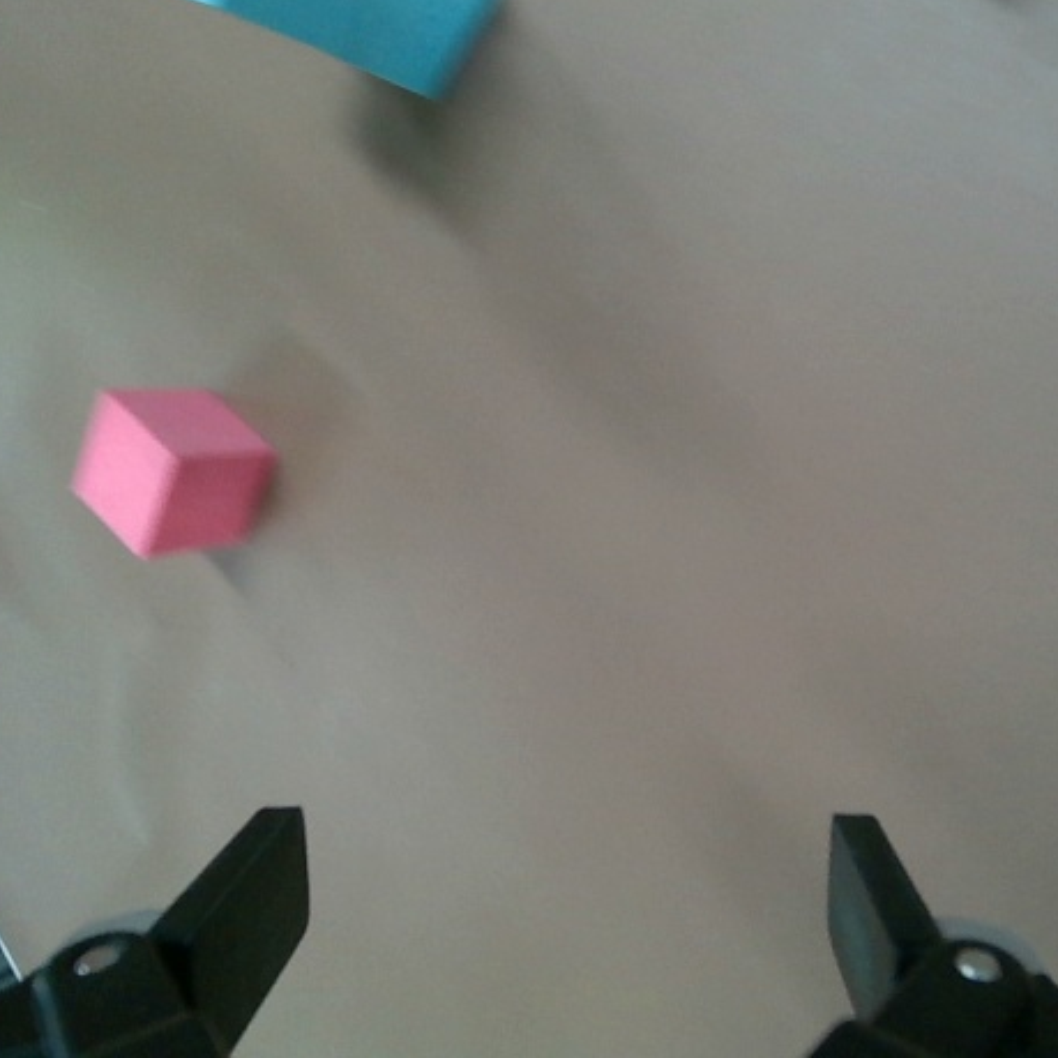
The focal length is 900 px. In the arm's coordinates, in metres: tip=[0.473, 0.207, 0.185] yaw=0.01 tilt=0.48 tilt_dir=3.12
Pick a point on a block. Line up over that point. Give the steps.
Block: pixel (171, 469)
Where the gripper would land: (840, 618)
Offset right in the picture ≈ -0.295 m
Offset up in the picture ≈ 0.055 m
Picture right, in the arm's axes = (cos(yaw), sin(yaw)) = (cos(0.01), sin(0.01)) = (1.000, 0.010)
Picture up, in the arm's axes = (-sin(yaw), cos(yaw)) = (-0.010, 1.000)
Move = offset right * picture right + offset up * picture up = -0.295 * (1.000, 0.010) + 0.055 * (-0.010, 1.000) = (-0.296, 0.052) m
Target = tip + move = (0.473, 0.207) + (-0.296, 0.052) = (0.177, 0.259) m
Distance to move = sqrt((-0.296)^2 + 0.052^2) = 0.301 m
Lined up to begin with (within 0.02 m)? 0.301 >= 0.02, so no
